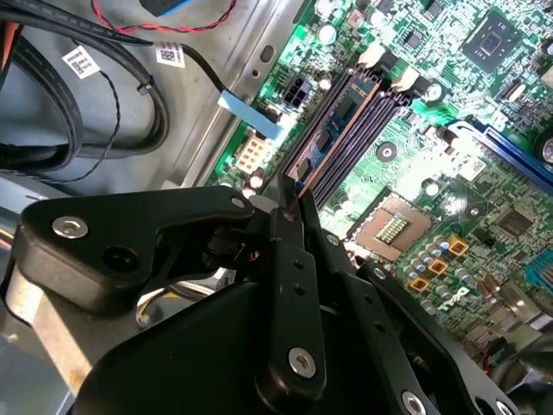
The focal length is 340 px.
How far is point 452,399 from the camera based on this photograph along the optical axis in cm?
7.9

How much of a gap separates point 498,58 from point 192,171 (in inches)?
7.10

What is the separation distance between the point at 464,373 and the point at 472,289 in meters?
0.198

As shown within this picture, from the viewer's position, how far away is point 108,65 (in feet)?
0.601

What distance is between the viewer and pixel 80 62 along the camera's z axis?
0.176 metres

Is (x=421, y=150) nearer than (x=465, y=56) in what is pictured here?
No

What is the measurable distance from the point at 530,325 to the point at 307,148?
0.634ft

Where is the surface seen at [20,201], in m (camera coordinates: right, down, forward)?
(-0.121, -0.003, 0.161)

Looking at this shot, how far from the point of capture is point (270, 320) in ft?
0.226

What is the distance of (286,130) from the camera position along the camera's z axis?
7.30 inches

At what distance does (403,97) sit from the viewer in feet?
0.554

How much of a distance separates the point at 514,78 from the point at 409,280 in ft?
0.454

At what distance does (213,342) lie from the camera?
0.066 metres

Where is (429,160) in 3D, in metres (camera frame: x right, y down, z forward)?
(0.091, -0.028, 0.202)

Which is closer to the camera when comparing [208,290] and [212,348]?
[212,348]

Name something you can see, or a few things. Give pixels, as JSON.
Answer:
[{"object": "ram", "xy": [343, 119]}]

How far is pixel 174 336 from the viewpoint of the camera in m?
0.064

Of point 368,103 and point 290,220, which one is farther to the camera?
point 368,103
